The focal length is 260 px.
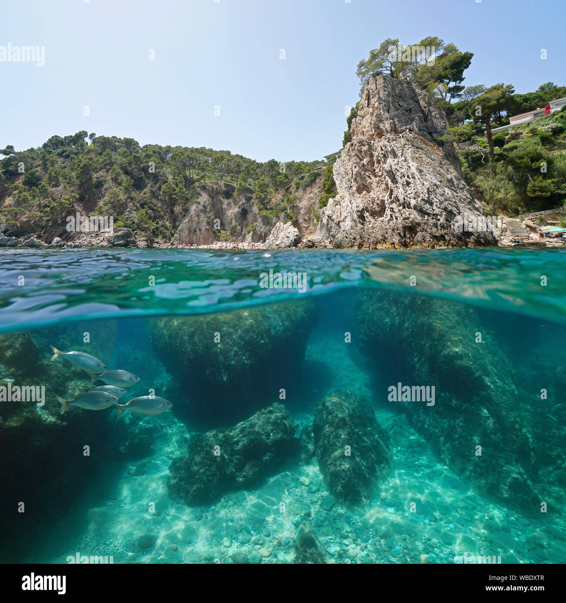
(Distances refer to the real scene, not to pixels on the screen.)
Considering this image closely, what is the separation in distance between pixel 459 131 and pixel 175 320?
29800 millimetres

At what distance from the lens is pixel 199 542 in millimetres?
5664

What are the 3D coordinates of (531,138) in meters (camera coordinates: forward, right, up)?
(25.88, 24.56, 16.09)

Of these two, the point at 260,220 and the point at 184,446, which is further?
the point at 260,220

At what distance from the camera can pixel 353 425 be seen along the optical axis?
316 inches

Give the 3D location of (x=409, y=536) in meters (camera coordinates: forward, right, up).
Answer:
(5.61, 2.70, -5.03)

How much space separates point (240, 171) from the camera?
232ft

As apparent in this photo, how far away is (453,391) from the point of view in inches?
340

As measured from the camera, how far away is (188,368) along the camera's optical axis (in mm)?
9836

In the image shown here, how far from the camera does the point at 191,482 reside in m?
6.90

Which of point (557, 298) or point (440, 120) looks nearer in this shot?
point (557, 298)

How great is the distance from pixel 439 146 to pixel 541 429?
72.7ft

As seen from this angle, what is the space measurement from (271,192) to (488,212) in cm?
4335

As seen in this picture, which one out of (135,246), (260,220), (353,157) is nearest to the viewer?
(353,157)

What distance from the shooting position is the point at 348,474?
6.78 metres

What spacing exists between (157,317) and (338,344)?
13980 millimetres

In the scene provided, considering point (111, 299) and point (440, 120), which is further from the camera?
point (440, 120)

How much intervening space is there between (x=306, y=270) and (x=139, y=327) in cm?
830

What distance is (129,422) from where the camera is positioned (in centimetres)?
967

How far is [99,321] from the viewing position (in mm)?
9852

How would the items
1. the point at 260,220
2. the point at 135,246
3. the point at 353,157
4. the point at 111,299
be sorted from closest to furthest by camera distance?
the point at 111,299, the point at 353,157, the point at 135,246, the point at 260,220

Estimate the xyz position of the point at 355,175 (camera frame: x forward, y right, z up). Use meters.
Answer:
(22.61, 6.29, 10.83)

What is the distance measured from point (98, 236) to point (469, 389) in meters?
54.2
